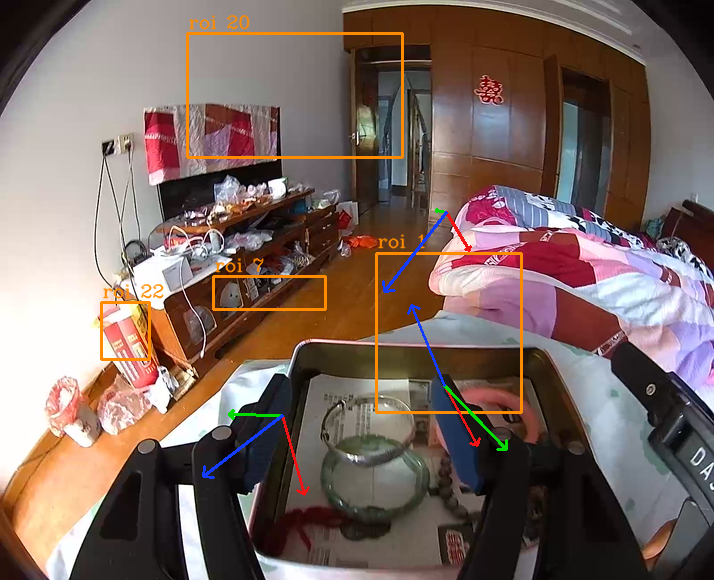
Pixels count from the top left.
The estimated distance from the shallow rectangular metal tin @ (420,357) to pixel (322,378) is 79 mm.
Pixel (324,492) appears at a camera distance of 138 mm.
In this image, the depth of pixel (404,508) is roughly 126 mm.
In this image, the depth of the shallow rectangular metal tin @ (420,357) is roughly 203 mm.
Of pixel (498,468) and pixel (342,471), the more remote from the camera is pixel (342,471).
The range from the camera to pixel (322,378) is 215 mm.
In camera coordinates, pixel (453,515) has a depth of 127 mm.
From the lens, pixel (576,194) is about 2404 mm away.
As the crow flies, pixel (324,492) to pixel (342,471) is 20 mm.
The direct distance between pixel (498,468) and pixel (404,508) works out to 99 mm.
